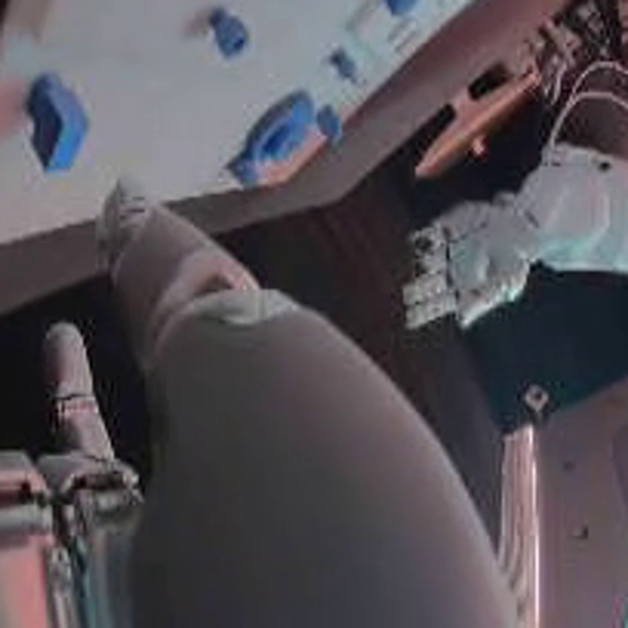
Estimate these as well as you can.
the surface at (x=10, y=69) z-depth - 11 cm.
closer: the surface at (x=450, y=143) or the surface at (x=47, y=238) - The surface at (x=47, y=238).
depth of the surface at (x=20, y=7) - 10 cm.
